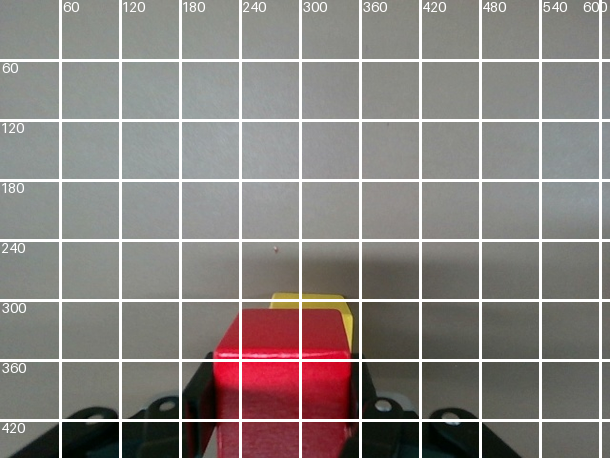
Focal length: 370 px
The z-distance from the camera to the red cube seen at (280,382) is 14.0 cm.
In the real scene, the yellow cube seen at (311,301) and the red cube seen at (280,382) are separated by 10.4 cm, point to point.
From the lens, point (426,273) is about 26.0 cm away.
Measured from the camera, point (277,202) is 25.3 cm away.
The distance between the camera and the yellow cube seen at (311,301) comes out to 24.3 cm.
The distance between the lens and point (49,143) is 24.5 cm.
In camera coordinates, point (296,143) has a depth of 25.0 cm.
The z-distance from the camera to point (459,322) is 26.4 cm.
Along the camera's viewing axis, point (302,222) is 25.4 cm out.
